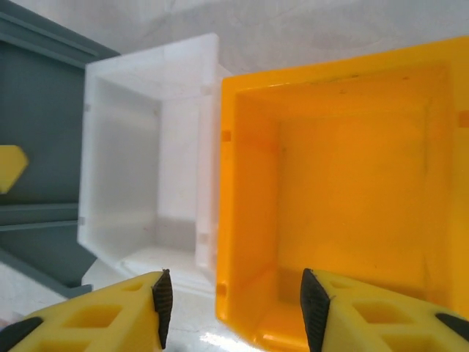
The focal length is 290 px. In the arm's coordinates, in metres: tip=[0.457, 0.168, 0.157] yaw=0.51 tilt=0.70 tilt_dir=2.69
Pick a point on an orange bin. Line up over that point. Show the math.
Orange bin: pixel (352, 169)
Where the gripper would land: (314, 238)
Offset right in the picture ≈ 0.029 m
Offset up in the picture ≈ 0.050 m
Picture right, in the arm's axes = (cos(yaw), sin(yaw)) = (cos(0.51), sin(0.51)) = (0.873, 0.488)
Picture up, in the arm's axes = (-sin(yaw), cos(yaw)) = (-0.488, 0.873)
Move = offset right × picture right + offset up × picture up = 0.029 × (0.873, 0.488) + 0.050 × (-0.488, 0.873) = (0.001, 0.058) m
New position = tip + move = (0.457, 0.168) + (0.001, 0.058) = (0.458, 0.226) m
Length of the move = √(0.001² + 0.058²) = 0.058 m
Lined up to begin with (within 0.02 m)? 0.058 ≥ 0.02, so no
